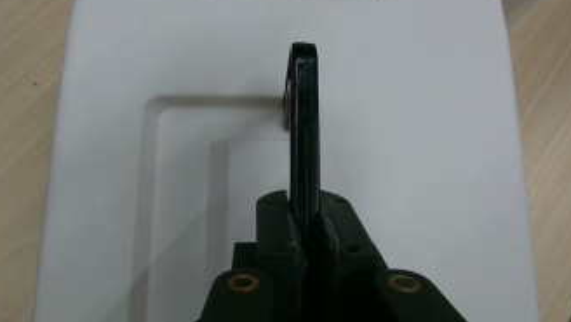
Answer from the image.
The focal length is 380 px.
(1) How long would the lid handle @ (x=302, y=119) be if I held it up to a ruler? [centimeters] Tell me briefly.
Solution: 5.0 cm.
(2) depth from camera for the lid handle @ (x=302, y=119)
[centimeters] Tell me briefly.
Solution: About 9.5 cm from the camera.
